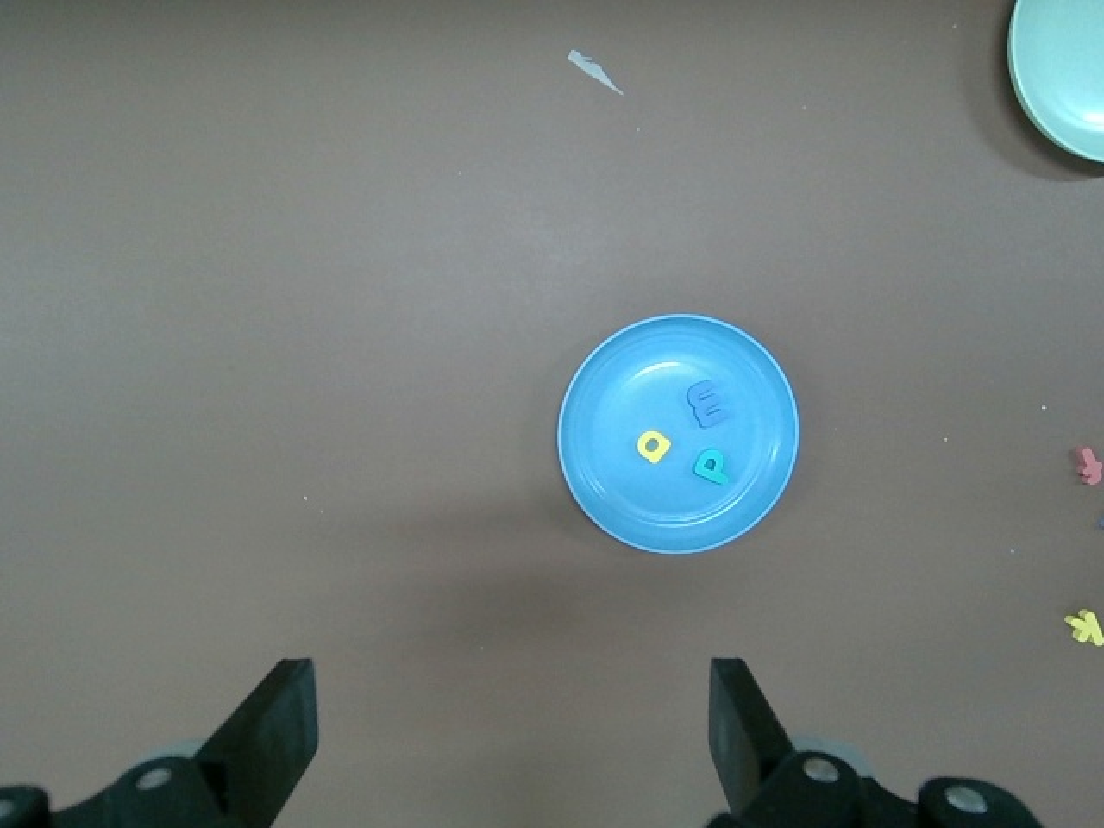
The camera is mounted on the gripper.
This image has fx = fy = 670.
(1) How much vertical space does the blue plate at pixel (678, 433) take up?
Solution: 2.1 centimetres
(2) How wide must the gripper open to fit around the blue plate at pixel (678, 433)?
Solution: 19.7 centimetres
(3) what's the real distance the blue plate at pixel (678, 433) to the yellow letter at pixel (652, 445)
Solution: 2.4 centimetres
